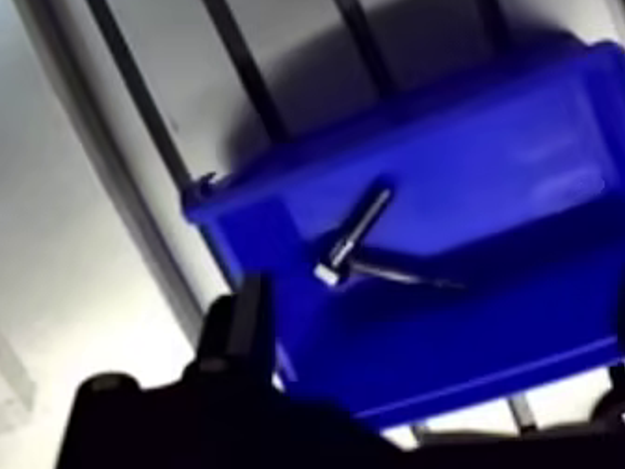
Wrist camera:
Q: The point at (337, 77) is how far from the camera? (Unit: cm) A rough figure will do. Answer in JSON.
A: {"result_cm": 28}
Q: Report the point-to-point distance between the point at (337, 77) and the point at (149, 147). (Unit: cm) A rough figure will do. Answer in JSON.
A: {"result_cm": 9}
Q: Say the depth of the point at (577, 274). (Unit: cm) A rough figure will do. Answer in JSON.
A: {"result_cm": 26}
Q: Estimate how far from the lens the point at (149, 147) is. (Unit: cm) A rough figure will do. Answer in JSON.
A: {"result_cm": 31}
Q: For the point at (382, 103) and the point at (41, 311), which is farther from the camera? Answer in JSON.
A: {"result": "point at (41, 311)"}
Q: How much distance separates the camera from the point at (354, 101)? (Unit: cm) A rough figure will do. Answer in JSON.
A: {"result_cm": 28}
